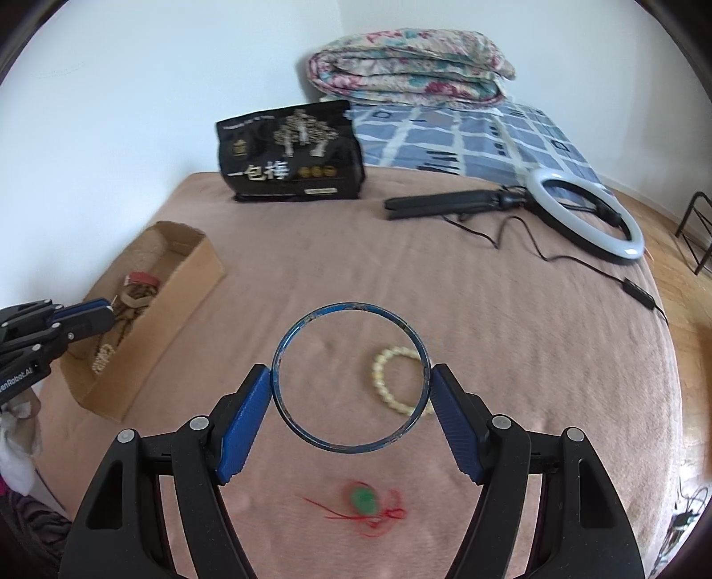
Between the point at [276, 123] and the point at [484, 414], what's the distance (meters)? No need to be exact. 0.42 m
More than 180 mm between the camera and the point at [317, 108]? yes
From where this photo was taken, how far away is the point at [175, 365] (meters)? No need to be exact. 0.25 m
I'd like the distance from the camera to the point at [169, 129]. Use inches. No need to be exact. 18 in
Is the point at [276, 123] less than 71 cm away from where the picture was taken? yes
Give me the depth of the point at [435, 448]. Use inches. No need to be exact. 7 in
